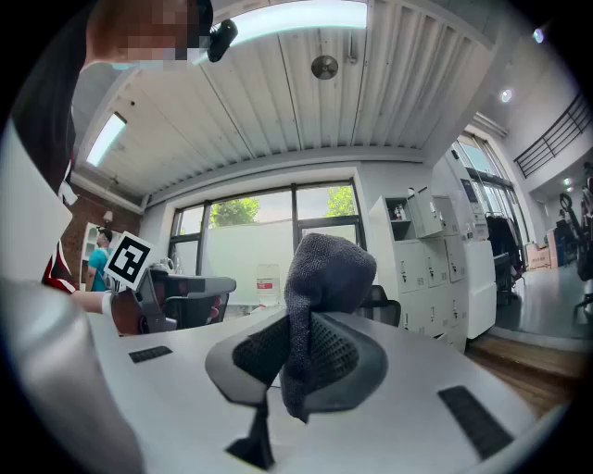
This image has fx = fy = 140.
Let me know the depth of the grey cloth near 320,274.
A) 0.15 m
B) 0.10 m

B)

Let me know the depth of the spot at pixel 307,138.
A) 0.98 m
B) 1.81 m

B)

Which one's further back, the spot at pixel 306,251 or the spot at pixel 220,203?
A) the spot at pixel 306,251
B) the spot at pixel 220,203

B)

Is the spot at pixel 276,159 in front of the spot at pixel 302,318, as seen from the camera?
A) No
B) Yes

A)

